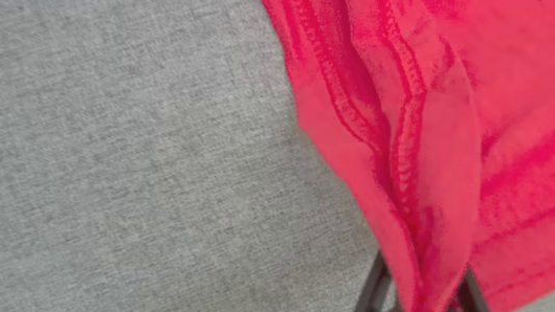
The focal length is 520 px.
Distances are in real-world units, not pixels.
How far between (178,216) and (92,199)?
0.025 meters

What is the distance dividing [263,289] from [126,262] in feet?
0.137

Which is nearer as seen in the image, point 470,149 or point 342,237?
point 470,149

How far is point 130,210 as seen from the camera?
0.176 meters

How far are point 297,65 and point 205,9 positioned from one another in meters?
0.033

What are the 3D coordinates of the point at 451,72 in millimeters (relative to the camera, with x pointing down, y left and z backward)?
(-26, -52, -152)

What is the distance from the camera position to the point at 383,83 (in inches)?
6.14

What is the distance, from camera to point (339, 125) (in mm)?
160

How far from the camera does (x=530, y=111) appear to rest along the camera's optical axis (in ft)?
0.513

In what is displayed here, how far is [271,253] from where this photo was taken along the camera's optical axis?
0.570 feet

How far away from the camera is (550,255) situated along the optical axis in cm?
15.8

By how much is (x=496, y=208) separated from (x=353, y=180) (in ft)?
0.169

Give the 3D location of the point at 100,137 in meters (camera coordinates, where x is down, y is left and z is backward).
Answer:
(-0.005, 0.051, -0.176)

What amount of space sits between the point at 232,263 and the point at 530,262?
3.85 inches

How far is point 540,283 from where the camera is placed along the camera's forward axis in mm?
159

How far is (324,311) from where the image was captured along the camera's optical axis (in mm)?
174

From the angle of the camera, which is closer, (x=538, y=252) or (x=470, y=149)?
(x=470, y=149)

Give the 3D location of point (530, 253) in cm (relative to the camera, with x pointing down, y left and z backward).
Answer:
(3.4, -8.3, -15.8)

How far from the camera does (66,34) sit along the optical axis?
0.177 metres

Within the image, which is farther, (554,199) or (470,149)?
(554,199)

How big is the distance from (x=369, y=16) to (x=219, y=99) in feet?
0.176
